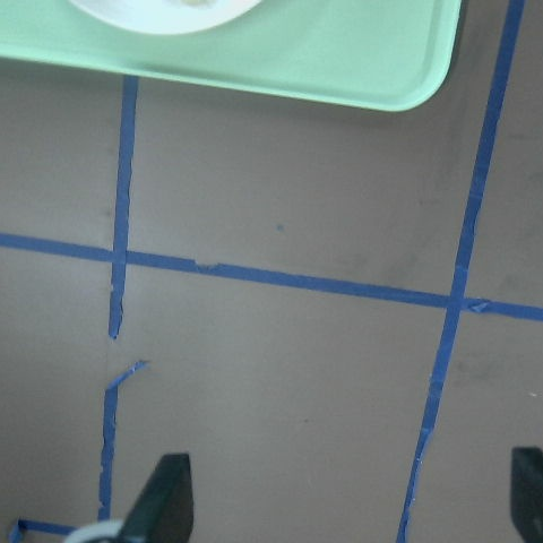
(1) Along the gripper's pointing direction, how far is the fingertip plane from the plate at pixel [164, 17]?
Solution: About 18.7 centimeters
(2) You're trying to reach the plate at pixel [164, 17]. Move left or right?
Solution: Left
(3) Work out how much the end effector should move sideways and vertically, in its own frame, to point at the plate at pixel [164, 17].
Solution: 10.4 centimeters to the left, 19.9 centimeters up
